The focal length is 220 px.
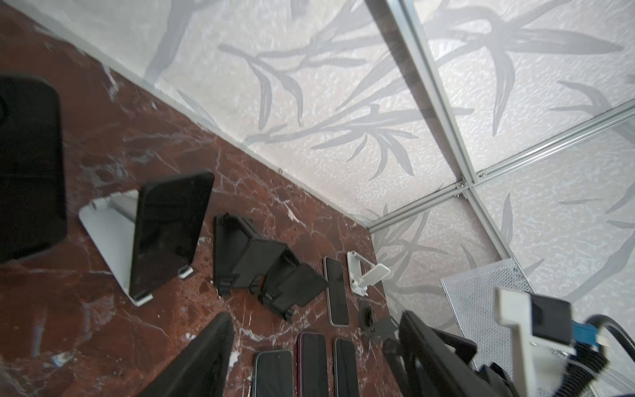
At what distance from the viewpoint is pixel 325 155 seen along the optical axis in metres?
0.61

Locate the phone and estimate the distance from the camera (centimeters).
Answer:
(168, 233), 22.7 centimeters

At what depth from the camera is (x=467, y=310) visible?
61.2 cm

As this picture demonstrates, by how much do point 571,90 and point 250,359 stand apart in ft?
2.82

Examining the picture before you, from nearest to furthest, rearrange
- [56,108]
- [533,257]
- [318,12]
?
1. [56,108]
2. [318,12]
3. [533,257]

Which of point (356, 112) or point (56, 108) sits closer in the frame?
point (56, 108)

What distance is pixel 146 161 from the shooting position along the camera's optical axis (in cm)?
33.1

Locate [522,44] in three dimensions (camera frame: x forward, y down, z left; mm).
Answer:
(435, -281, -404)

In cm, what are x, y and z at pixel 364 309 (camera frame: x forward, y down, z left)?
(62.0, 29.1, -13.3)

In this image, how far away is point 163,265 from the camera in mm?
249

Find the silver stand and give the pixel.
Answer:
(106,230)

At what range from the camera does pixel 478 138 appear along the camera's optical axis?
2.032 feet

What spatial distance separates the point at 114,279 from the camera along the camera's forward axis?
0.25 metres

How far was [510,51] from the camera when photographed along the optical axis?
444 mm

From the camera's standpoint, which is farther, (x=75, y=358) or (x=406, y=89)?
(x=406, y=89)

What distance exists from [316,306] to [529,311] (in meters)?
0.37

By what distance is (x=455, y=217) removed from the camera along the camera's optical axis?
0.75 m

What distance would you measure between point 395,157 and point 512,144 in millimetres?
345

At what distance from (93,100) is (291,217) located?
15.10 inches
